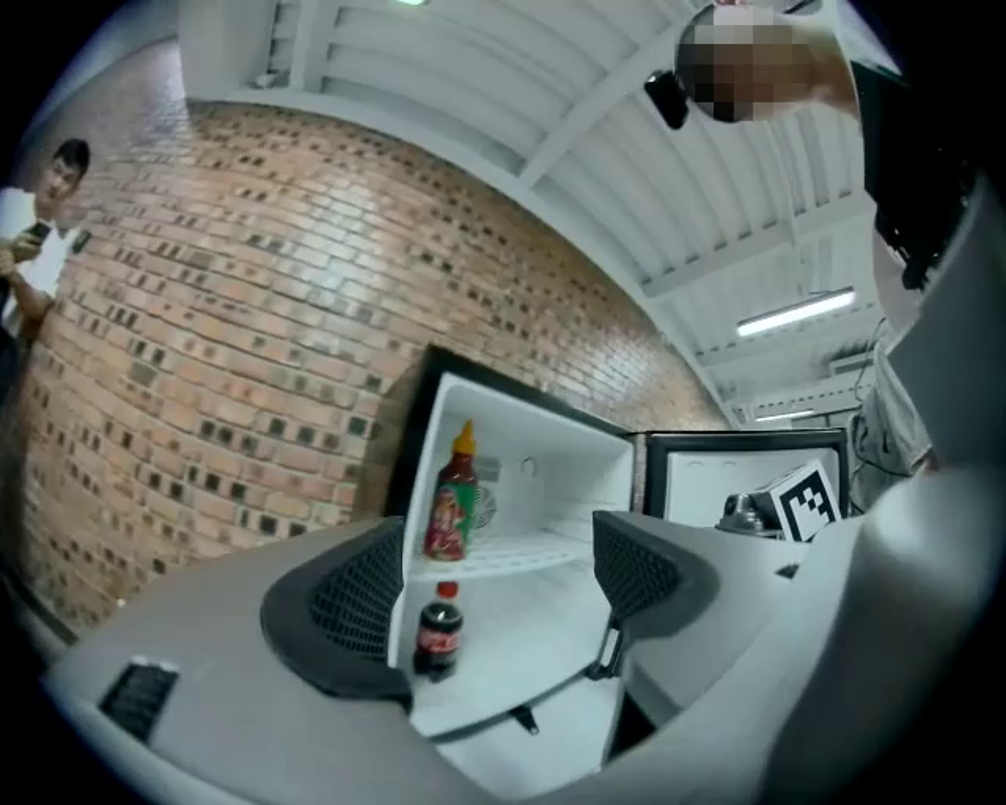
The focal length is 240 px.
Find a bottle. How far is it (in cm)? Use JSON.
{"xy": [451, 516], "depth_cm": 26.9}
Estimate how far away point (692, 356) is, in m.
2.49
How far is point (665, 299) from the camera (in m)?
1.87
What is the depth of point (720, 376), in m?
2.81
